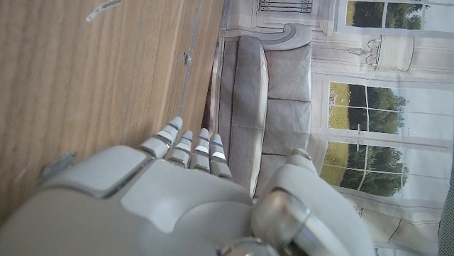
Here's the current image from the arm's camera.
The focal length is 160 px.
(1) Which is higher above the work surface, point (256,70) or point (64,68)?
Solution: point (256,70)
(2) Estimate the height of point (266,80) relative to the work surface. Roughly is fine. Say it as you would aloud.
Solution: two hundred millimetres
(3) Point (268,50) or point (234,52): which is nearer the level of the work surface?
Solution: point (234,52)
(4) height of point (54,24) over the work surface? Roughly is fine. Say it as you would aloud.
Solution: zero millimetres
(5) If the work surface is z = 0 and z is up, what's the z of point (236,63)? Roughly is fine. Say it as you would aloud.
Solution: eighty-five millimetres
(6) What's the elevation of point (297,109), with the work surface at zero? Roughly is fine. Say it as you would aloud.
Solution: three hundred eighteen millimetres
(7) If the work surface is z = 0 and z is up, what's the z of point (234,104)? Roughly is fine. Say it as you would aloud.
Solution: one hundred five millimetres
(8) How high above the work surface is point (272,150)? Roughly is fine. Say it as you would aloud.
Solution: two hundred seventy-one millimetres
